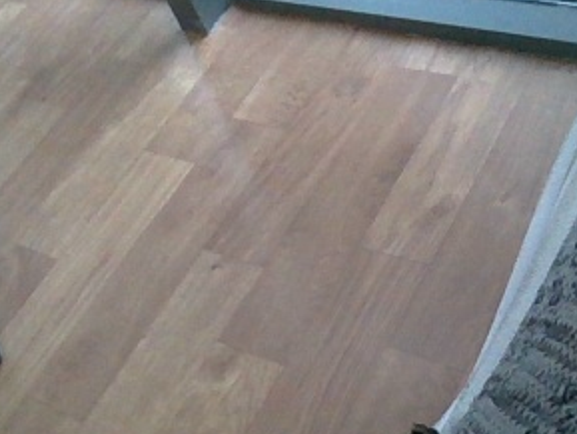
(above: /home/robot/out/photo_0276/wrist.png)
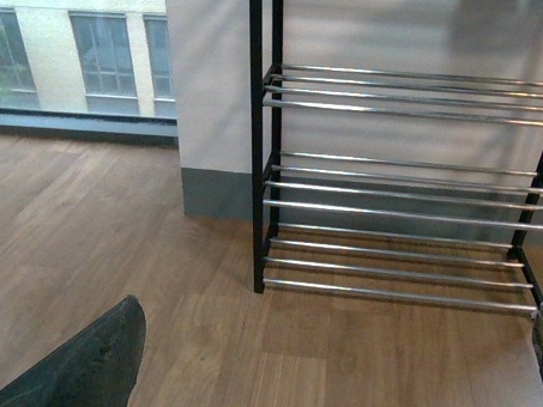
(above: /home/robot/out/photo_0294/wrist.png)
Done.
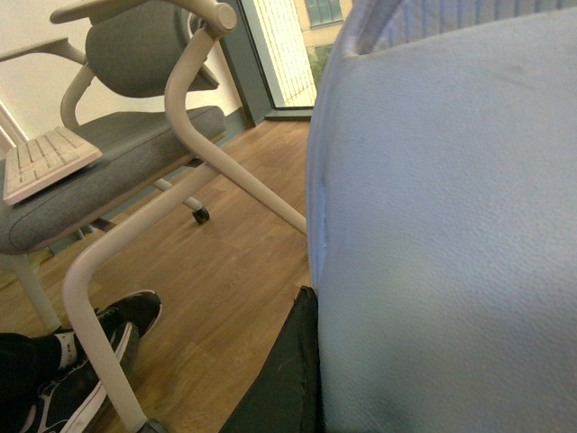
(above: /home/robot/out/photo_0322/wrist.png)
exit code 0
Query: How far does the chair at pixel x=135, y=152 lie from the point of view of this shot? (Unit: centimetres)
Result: 52.8 centimeters.
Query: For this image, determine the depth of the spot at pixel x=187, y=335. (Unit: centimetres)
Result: 75.3 centimeters.
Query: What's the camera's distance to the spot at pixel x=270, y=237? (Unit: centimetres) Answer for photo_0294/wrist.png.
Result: 96.4 centimeters.
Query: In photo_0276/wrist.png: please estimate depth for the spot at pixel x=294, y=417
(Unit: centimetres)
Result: 85.8 centimeters.
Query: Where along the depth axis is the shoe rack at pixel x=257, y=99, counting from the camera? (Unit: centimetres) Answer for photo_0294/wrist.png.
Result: 65.0 centimeters.
